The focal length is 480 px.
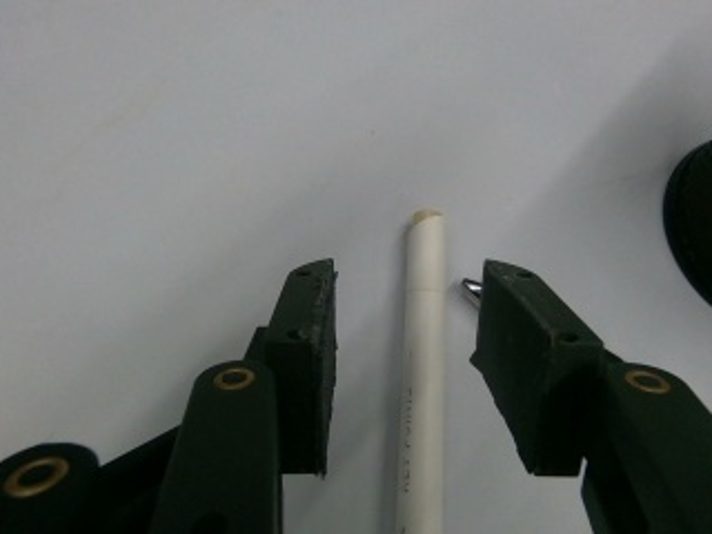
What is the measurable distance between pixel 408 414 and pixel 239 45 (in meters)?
0.158

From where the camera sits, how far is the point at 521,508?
0.463ft

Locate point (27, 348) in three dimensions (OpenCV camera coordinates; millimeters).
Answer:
(-102, 25, 152)

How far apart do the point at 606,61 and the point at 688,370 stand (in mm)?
129

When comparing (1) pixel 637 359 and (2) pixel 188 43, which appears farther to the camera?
(2) pixel 188 43

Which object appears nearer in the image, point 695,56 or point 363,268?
point 363,268

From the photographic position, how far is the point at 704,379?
155mm

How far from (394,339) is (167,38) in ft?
0.498

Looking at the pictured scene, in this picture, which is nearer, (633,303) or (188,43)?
(633,303)

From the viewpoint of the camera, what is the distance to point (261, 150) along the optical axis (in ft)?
0.590

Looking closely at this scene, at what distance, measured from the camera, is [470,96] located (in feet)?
0.629

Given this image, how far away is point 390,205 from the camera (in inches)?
6.82

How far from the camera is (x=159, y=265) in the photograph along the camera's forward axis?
0.534 ft

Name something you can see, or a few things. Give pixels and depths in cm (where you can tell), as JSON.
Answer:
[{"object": "white pen", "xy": [421, 368], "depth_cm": 14.6}, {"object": "black pen", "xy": [472, 288]}]

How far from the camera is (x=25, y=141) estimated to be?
0.585 feet

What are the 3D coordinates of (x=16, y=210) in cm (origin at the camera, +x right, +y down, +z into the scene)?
(-11.7, -2.0, 16.9)

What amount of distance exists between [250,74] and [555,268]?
13.8cm

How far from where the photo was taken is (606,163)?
18.3cm
